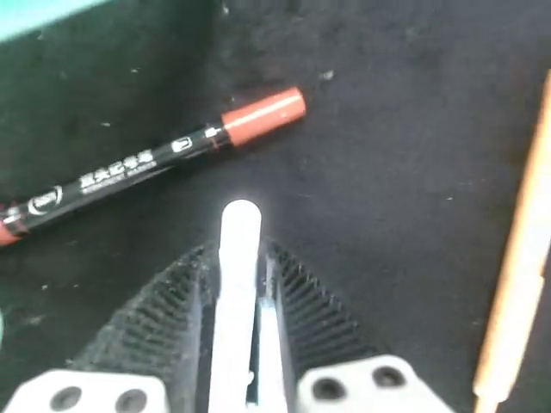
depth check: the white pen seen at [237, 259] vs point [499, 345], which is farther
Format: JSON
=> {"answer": "point [499, 345]"}
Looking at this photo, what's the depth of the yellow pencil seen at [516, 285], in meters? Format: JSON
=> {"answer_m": 0.142}
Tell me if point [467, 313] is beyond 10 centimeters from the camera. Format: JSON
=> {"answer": true}
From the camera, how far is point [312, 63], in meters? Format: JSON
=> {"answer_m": 0.131}
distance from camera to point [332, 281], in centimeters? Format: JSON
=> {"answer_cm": 14.5}
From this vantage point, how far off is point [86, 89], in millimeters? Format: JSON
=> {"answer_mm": 128}
